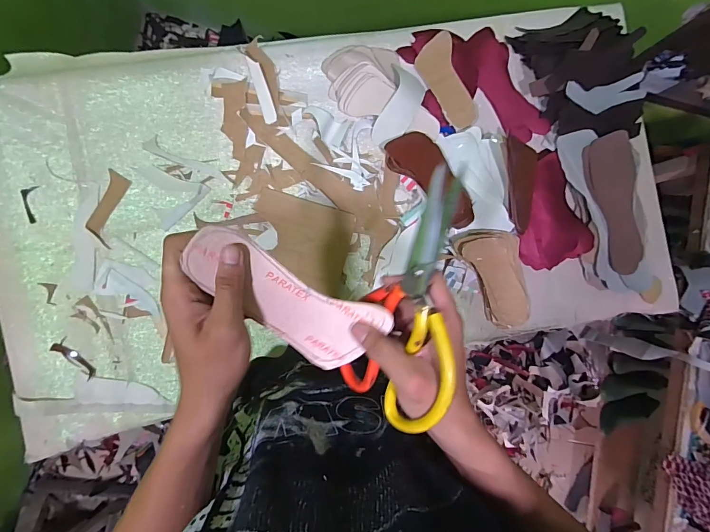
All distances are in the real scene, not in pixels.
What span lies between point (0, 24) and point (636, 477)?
7.217 ft

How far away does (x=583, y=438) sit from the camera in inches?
59.81

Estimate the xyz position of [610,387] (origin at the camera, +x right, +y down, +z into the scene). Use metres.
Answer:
(0.858, 0.407, 1.262)

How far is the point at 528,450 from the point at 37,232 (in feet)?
5.557

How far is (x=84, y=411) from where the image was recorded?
24.06 inches

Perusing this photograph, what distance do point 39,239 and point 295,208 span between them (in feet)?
1.373

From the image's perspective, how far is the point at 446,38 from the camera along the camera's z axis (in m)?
0.669

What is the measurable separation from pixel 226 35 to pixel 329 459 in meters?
1.544

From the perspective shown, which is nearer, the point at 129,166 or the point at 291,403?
the point at 291,403

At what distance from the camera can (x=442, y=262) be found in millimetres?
696

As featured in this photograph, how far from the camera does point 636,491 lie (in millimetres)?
1287

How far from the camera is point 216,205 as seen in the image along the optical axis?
653 millimetres

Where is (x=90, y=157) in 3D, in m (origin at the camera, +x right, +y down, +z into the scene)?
(-0.447, -0.182, 0.635)

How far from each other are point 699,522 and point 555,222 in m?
0.785

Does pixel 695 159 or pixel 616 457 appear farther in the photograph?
pixel 616 457

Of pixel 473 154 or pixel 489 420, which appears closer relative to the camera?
pixel 473 154

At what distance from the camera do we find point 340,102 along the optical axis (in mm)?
678

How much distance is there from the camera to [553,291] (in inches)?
29.01

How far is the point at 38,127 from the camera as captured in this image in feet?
2.029

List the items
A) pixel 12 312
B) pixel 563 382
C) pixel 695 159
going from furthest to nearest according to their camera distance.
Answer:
pixel 563 382
pixel 695 159
pixel 12 312

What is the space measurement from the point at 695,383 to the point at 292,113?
108.7 centimetres

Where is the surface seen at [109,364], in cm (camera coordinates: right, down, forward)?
(-41.0, 16.5, 62.9)

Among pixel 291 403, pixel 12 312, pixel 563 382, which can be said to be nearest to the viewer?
pixel 291 403
